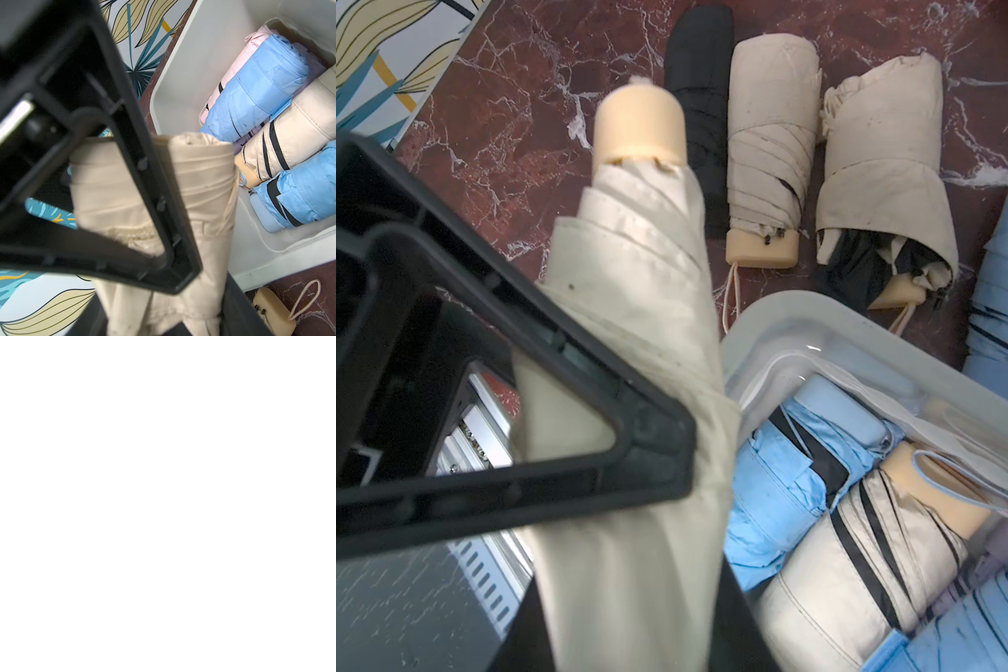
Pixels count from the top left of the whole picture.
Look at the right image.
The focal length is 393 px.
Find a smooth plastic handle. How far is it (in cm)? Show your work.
Pixel: (641, 124)
Opposite edges: (594, 126), (683, 121)
Size in the image = sqrt((683 - 594)^2 + (126 - 121)^2) = 89 px
Real size: about 2.2 cm
Distance from the camera = focal length * real size / size in the image = 393 * 2.2 / 89 = 9.7 cm
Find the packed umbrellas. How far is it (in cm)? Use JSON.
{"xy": [866, 554], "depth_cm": 23.5}
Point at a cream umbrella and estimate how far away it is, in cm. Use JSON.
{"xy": [636, 312], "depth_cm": 7.7}
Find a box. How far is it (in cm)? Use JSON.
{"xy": [775, 329], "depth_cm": 18.5}
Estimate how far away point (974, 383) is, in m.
0.147
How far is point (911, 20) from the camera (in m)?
0.309
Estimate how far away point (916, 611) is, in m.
0.223
